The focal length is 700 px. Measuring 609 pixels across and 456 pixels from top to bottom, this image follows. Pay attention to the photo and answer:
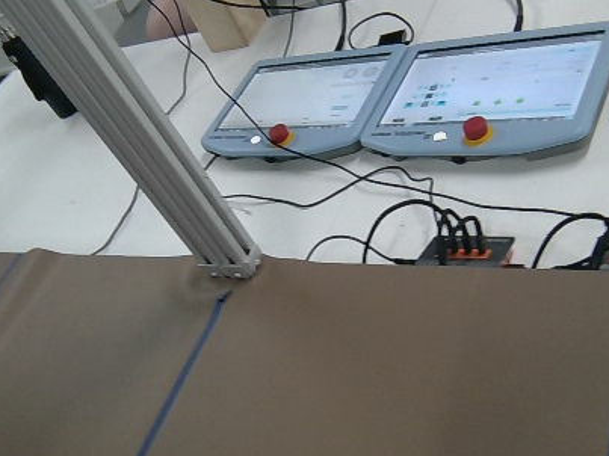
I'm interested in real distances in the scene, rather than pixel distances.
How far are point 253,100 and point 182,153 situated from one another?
530mm

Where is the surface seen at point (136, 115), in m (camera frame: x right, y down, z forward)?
(-0.142, -0.095, 0.599)

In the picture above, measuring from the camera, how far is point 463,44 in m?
1.000

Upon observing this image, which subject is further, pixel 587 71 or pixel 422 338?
pixel 587 71

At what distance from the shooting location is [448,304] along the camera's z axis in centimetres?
61.1

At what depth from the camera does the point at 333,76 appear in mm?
1096

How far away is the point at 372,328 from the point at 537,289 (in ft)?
0.478

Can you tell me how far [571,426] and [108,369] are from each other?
473 mm

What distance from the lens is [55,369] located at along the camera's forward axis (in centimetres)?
77.7

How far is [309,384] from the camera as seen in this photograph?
0.614m

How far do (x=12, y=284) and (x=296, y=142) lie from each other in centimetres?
43.7

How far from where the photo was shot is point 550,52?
0.910m

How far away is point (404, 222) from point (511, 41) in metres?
0.306

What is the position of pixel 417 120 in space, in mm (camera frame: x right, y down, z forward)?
(149, -142, 934)

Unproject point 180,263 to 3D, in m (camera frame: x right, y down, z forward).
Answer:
(-0.144, 0.041, 0.810)

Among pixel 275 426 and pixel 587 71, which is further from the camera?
pixel 587 71

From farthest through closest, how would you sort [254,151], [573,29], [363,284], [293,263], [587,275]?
[254,151]
[573,29]
[293,263]
[363,284]
[587,275]

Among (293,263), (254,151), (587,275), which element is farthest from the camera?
(254,151)

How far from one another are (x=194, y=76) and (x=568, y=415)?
1.052m

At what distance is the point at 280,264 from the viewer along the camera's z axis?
735 mm

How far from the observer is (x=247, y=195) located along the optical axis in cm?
103.6

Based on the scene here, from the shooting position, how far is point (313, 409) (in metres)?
0.593

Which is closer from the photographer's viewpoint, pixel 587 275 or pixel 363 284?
pixel 587 275
